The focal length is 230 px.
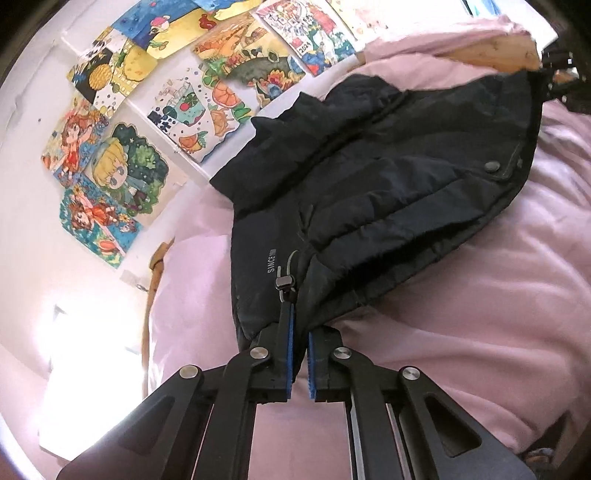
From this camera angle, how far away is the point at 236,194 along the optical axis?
0.451 m

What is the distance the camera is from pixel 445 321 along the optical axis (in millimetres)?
123

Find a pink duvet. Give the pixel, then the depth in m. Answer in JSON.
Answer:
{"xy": [480, 314], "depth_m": 0.111}

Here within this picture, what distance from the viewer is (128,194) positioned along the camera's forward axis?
0.622 m

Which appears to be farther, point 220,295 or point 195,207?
point 195,207

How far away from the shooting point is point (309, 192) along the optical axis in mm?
355

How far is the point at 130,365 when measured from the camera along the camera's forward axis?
0.919 meters

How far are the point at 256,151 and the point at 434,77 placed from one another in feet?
1.574

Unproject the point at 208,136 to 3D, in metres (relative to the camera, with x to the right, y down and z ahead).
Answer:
(-0.296, -0.379, 0.654)

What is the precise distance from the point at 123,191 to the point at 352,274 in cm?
83.3

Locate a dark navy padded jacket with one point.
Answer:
(369, 192)

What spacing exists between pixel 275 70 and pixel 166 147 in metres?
0.468

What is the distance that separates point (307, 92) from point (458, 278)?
2.782 ft

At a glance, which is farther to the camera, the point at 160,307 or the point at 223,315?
the point at 160,307

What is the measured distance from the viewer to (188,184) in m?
0.709

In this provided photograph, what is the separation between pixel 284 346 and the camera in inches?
3.26

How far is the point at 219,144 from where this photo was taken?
68.7 centimetres

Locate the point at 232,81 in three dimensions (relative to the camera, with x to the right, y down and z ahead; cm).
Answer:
(-21.9, -57.4, 59.3)

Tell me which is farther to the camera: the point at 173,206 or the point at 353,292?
the point at 173,206
